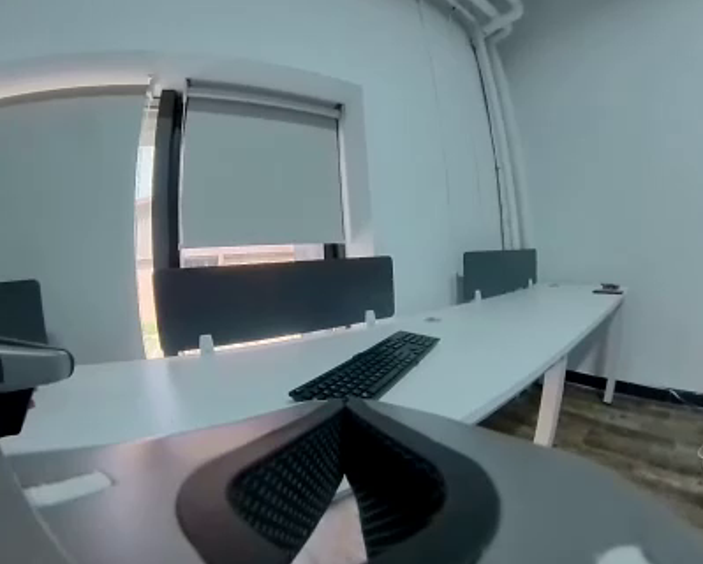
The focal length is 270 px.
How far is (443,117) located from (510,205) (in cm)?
70.1

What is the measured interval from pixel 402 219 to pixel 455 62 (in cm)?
124.3

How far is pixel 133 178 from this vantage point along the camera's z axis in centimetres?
71.6

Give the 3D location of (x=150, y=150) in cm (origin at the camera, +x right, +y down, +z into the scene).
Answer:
(-76.9, -49.1, 81.0)

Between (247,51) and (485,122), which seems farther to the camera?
(485,122)

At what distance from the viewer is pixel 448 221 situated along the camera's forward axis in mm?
1267

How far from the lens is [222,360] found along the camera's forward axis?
25.56 inches

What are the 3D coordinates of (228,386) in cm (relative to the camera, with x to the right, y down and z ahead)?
(-25.0, 21.4, 49.8)

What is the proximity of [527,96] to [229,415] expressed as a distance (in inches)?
93.84

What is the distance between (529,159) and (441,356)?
174.3cm

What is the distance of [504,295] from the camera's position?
4.358 ft

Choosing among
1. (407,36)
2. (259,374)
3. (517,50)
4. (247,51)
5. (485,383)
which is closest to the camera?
(485,383)

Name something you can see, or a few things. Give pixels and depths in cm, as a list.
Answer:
- keyboard [365, 365]: 54.3 cm

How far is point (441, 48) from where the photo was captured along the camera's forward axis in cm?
127.0

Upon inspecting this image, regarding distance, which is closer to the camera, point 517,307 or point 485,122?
point 517,307

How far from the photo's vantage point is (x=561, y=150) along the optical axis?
4.483ft

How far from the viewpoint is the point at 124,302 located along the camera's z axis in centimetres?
71.7

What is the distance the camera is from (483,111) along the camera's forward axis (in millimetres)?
1470
